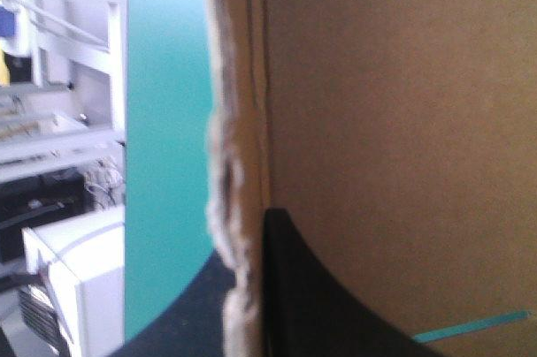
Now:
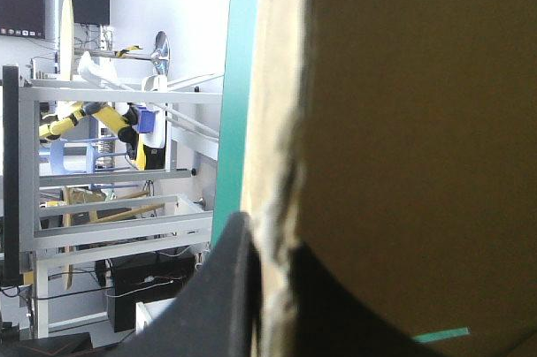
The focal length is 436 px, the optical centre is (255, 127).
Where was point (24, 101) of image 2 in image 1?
out of view
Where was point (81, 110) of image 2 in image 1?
out of view
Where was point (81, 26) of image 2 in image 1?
out of view
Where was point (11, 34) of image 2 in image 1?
out of view
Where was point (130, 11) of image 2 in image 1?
out of view
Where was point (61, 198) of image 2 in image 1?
out of view
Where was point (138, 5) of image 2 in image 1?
out of view
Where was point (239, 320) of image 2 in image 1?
on the gripper
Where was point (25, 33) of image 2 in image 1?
out of view
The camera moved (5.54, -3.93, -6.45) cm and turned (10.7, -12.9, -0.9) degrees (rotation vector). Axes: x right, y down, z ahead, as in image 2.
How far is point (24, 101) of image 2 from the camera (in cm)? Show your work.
Match in image 1: out of view, so can't triangulate
Estimated depth ≈ 141.0 cm
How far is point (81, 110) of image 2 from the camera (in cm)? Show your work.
Match in image 1: out of view, so can't triangulate
Estimated depth ≈ 302.6 cm
